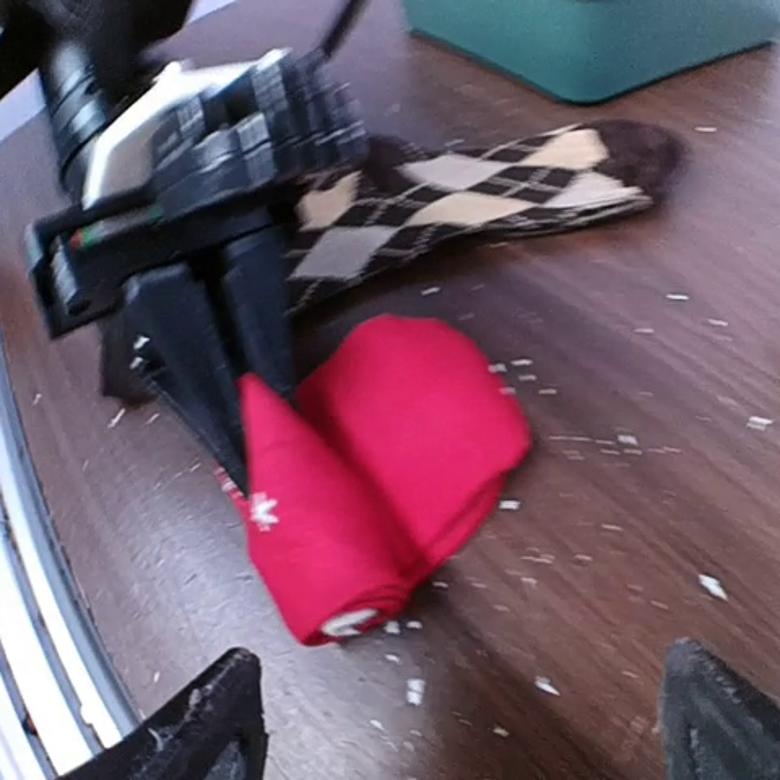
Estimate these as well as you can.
1. In the gripper frame, how far must I translate up or down so I'm aligned with the green divided tray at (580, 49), in cm? Use a full sentence.
Looking through the wrist camera, the vertical separation between the gripper's forward line and the green divided tray is 15.8 cm up.
2. if the hand moves 20 cm straight ahead, does it still fall short of the green divided tray
Yes.
3. left or right of the jaws: the green divided tray
Use a full sentence.
In this image, the green divided tray sits on the gripper's right.
